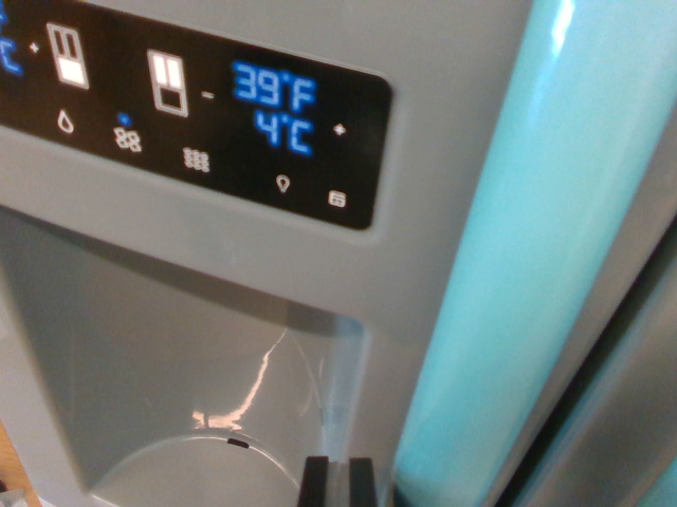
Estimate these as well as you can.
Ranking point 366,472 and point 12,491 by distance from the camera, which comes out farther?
Point 12,491.

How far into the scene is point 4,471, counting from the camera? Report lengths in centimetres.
50.8 cm.

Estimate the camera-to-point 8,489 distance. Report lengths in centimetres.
50.0 cm.

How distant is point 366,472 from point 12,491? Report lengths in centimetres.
45.9 cm.

